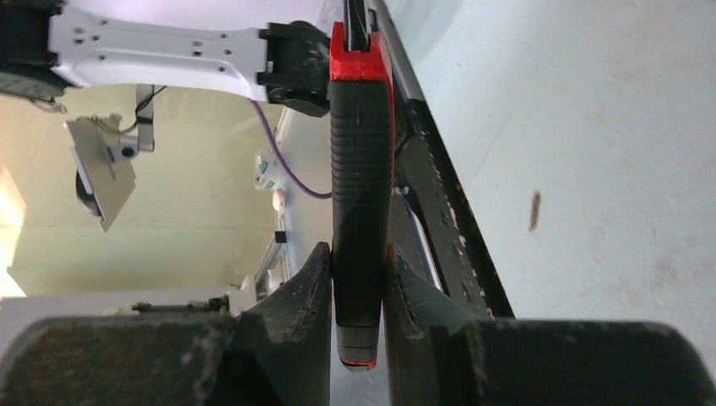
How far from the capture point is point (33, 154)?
47.20 inches

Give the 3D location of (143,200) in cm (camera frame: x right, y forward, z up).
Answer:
(-88.2, 146.6, 1.1)

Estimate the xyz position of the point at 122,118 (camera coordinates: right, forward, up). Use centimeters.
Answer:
(-52.1, 78.7, 18.5)

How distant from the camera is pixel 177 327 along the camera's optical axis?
37 millimetres

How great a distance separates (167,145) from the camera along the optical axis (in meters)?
1.323

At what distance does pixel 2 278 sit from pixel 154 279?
58.3 cm

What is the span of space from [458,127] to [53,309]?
207.6 cm

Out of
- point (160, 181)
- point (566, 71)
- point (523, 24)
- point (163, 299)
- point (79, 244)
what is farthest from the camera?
point (163, 299)

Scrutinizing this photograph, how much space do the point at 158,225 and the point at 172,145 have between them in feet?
1.447

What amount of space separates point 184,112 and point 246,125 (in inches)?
8.50

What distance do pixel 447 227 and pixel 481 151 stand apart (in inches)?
3.02

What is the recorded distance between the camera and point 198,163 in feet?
4.653

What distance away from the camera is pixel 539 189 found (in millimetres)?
259

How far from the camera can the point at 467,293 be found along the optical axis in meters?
0.316

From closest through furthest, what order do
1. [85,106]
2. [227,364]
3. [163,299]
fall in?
[227,364] → [85,106] → [163,299]

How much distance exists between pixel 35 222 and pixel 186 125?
0.744 m

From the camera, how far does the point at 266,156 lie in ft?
2.948

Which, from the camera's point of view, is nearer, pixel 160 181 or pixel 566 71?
pixel 566 71

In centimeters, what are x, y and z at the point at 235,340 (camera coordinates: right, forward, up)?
(-1.3, 3.8, -1.4)

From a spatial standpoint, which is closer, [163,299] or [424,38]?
[424,38]

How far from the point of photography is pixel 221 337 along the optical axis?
37 mm

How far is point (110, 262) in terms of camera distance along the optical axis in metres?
1.670

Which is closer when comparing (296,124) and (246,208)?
(296,124)
